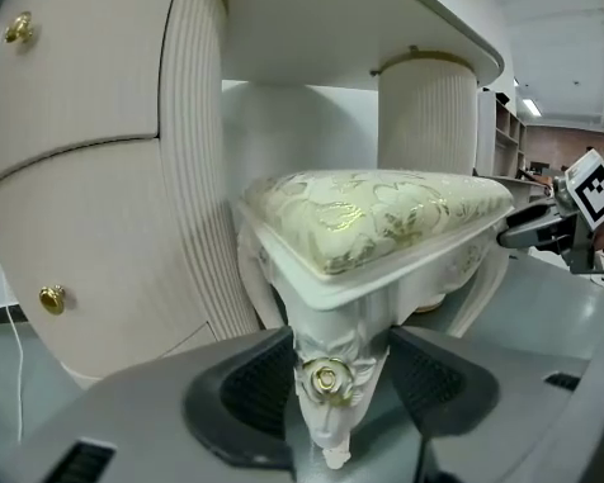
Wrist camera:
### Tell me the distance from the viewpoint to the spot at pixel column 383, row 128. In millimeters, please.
421 mm.

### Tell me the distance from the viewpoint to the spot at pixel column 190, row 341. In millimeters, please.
237 mm.

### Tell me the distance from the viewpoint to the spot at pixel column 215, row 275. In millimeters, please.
269 mm.

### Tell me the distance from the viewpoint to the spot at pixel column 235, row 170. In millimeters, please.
622 mm.

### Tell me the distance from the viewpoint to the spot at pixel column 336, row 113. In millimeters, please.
615 mm.

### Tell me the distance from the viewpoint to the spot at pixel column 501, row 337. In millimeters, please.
355 mm.

